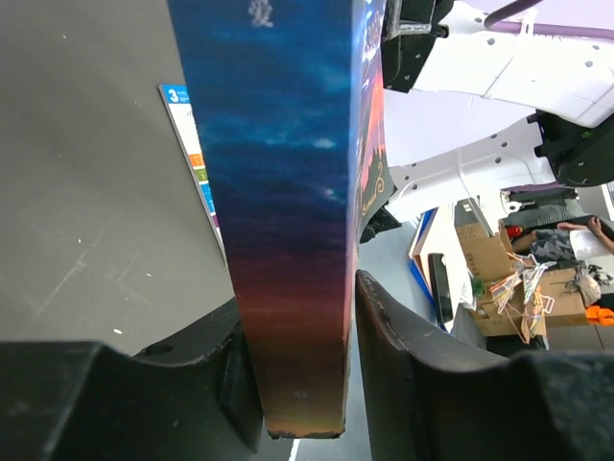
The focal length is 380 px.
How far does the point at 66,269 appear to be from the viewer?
0.33 metres

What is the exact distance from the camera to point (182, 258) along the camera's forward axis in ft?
1.37

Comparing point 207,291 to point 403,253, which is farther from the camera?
point 403,253

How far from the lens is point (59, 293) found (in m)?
0.32

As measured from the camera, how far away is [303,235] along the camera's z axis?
0.07 meters

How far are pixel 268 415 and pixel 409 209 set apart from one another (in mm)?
419

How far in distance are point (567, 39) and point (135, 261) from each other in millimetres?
437

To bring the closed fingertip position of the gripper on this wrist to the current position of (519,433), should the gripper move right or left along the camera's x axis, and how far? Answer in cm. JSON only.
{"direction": "right", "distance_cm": 1.9}

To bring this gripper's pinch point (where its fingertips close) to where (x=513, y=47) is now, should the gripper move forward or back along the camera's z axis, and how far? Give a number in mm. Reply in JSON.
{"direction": "forward", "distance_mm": 148}

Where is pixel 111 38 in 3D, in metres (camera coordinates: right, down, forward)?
(-0.221, -0.212, 0.409)

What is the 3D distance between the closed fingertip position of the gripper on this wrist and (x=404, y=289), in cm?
71.0

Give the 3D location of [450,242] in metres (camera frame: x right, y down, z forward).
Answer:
(0.388, 0.032, 1.047)

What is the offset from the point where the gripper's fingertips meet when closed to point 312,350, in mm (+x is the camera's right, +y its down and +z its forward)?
(-1, 10, -57)

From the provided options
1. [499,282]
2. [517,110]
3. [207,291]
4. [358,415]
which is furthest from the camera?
[499,282]

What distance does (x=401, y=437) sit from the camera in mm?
70

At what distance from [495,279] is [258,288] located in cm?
372.6

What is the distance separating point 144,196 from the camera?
0.40m

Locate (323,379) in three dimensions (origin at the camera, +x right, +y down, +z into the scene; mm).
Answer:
(3, 40, 100)

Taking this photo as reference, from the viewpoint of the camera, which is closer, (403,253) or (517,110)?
(517,110)

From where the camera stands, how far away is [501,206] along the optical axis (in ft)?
4.73

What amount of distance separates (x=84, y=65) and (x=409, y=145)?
0.61 metres

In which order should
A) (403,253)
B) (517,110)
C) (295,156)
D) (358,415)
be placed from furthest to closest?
1. (403,253)
2. (517,110)
3. (358,415)
4. (295,156)

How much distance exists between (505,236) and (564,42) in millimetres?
3705

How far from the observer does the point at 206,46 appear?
0.165ft

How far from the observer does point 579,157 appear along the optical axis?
0.36 m

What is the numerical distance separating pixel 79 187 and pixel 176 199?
10.1 cm

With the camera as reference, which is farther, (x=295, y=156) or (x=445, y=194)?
(x=445, y=194)
